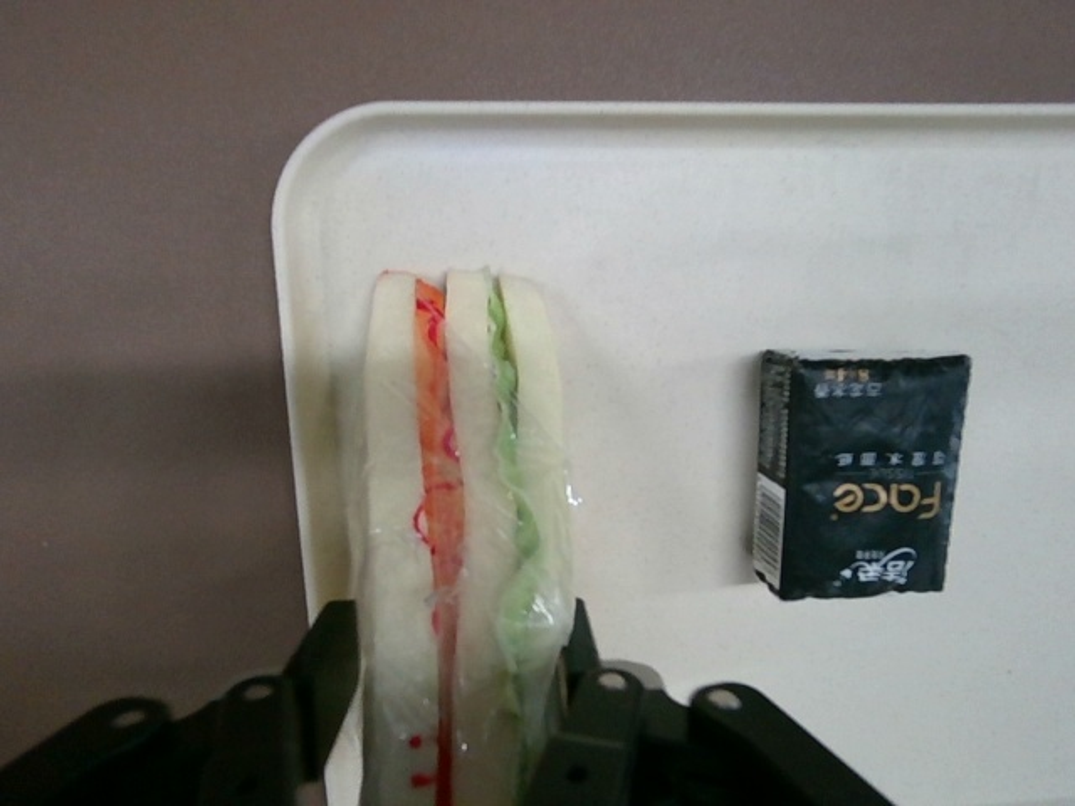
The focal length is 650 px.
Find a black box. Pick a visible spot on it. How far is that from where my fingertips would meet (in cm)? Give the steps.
Where the fingertips would meet: at (494, 620), depth ≈ 16.3 cm
Black box: at (862, 472), depth ≈ 19.1 cm
Ahead = object depth − fingertip depth = 19.1 − 16.3 = 2.8 cm
Right of the fingertips ≈ 10.6 cm
Down from the fingertips ≈ -3.4 cm
Straight-line distance = √(ahead² + right² + down²) = √(2.8² + 10.6² + (-3.4)²) = 11.5 cm
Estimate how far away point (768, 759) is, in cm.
9.4
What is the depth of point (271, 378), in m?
0.200
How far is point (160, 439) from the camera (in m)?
0.200
